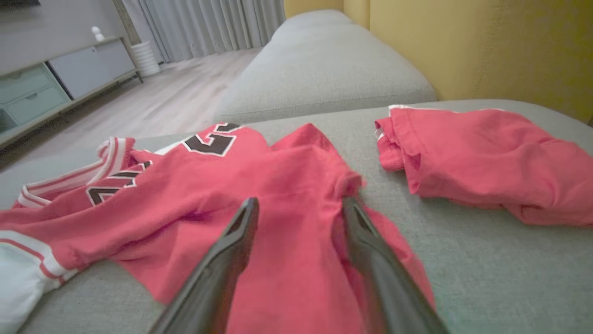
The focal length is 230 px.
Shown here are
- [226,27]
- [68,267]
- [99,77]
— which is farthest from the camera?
[226,27]

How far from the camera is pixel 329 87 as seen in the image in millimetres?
535

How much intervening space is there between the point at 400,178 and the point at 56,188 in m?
0.38

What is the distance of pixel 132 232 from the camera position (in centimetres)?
17.8

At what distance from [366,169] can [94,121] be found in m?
2.37

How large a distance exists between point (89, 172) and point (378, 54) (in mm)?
740

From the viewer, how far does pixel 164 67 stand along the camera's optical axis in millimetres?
3180

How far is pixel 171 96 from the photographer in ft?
6.40

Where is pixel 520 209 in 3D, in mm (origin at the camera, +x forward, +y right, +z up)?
(162, 165, -17)

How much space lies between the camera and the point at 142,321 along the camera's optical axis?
15.8cm

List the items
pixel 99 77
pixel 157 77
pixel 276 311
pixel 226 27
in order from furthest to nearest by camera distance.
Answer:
1. pixel 226 27
2. pixel 157 77
3. pixel 99 77
4. pixel 276 311

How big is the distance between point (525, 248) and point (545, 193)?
40mm

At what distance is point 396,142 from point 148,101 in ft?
7.66

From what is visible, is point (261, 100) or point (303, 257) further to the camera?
point (261, 100)

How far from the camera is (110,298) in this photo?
17.5cm

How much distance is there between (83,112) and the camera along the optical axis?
2056 millimetres

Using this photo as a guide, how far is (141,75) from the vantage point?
276.1 cm

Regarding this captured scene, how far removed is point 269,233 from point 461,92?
1.797 ft

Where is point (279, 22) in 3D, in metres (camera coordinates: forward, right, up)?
(3.010, -0.229, 2.176)

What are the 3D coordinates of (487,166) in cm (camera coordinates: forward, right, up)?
(16.1, 13.7, 1.4)

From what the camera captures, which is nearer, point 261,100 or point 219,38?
point 261,100

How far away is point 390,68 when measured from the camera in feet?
1.88

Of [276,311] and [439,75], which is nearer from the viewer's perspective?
[276,311]
